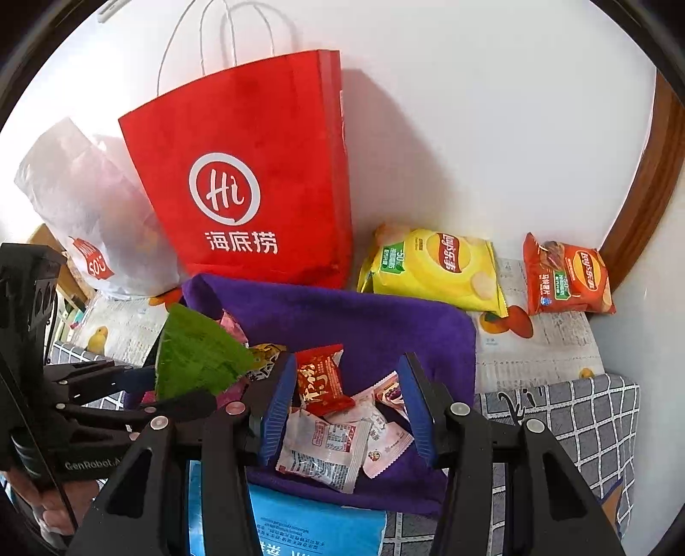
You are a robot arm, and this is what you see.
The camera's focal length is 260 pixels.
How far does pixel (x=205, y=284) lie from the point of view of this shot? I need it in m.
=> Approximately 0.313 meters
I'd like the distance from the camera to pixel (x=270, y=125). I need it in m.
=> Approximately 0.171 meters
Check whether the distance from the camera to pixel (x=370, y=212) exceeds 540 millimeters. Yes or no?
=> No
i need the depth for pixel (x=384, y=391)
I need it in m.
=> Approximately 0.234 meters
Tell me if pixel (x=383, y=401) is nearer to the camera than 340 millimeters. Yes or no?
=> Yes
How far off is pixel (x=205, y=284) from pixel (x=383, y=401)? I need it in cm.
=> Approximately 26.1 centimeters
